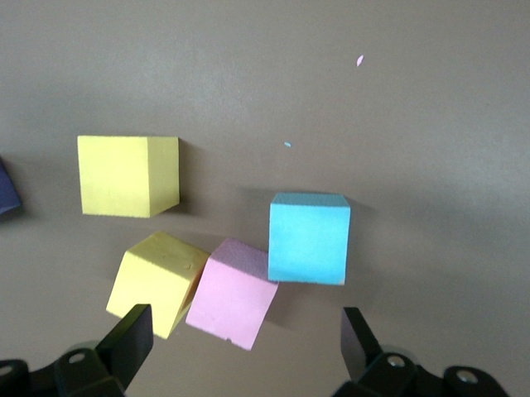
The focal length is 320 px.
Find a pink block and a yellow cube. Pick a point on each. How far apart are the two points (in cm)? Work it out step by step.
Pink block: at (234, 294), depth ≈ 25.8 cm
Yellow cube: at (127, 173), depth ≈ 25.0 cm
Difference across the image ≈ 12.7 cm
Depth difference = 25.8 - 25.0 = 0.8 cm
Total distance = √(difference across the image² + depth difference²) = √(12.7² + 0.8²) = 12.7 cm
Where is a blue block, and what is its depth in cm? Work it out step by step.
Position in the image: (310, 222)
Edge pixels: (269, 235), (347, 240)
Apparent size = √((347 - 269)² + (240 - 235)²) = 78 px
Real size ≈ 5.8 cm
Depth = focal length × real size / apparent size = 320 × 5.8 / 78 = 23.8 cm
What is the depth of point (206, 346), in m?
0.340
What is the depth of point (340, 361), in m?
0.322
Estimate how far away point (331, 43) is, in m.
0.268
